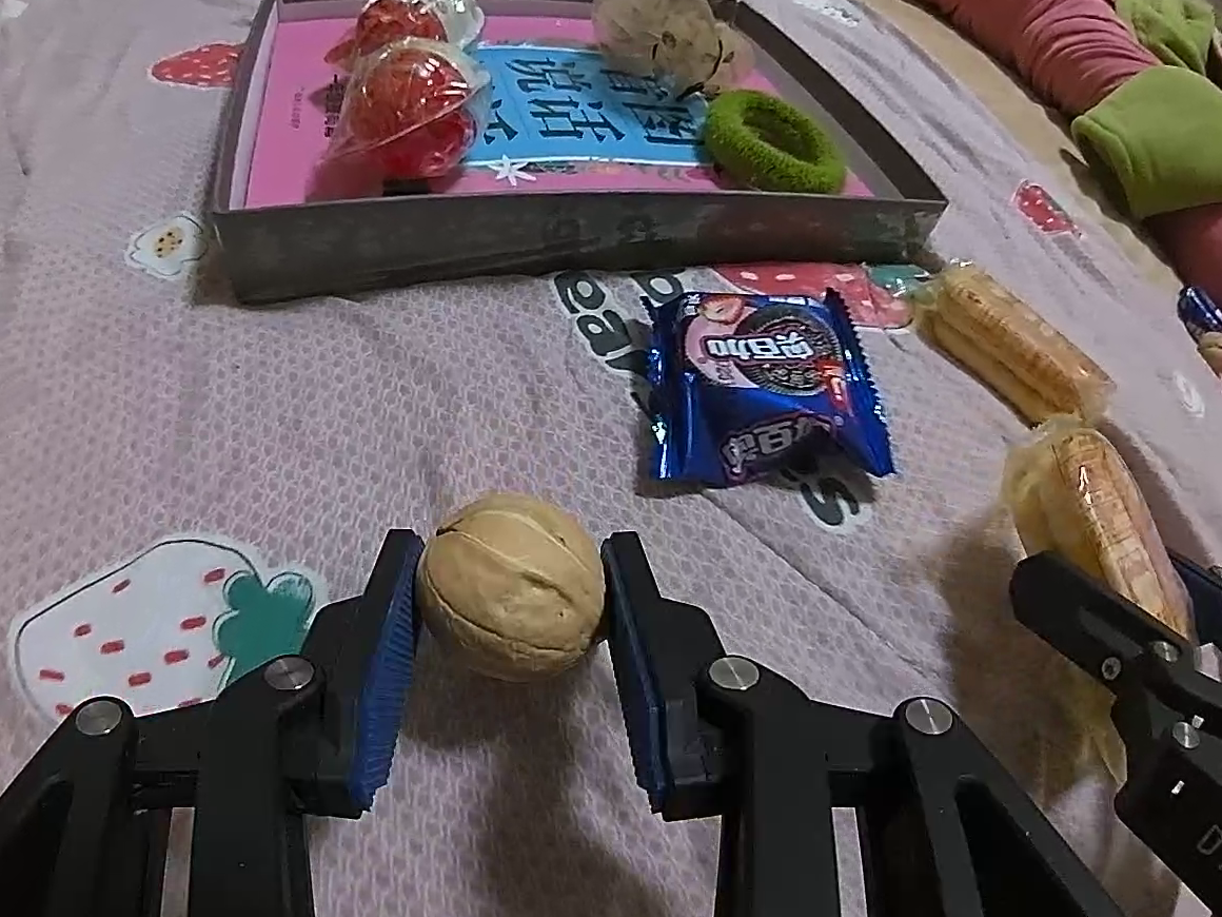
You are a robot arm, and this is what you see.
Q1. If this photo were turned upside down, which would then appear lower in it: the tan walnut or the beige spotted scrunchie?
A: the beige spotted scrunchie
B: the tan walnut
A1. A: the beige spotted scrunchie

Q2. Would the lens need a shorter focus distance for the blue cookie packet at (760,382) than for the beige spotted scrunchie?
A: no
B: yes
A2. B: yes

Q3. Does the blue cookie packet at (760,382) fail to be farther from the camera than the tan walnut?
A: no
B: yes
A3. A: no

